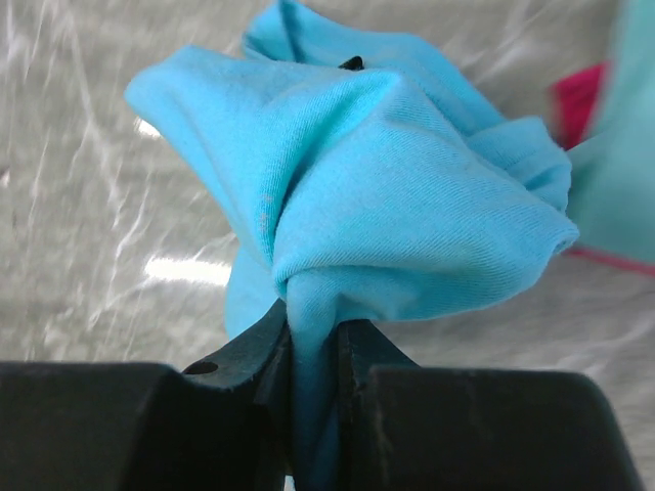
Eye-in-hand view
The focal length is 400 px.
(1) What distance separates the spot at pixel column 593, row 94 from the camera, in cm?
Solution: approx. 20.2cm
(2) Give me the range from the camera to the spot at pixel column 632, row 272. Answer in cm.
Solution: approx. 22.9cm
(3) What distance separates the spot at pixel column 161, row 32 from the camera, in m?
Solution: approx. 0.250m
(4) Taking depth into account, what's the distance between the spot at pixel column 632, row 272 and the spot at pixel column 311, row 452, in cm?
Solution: approx. 22.3cm
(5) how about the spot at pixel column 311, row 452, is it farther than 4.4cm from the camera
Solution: yes
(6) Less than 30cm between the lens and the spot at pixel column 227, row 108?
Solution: yes
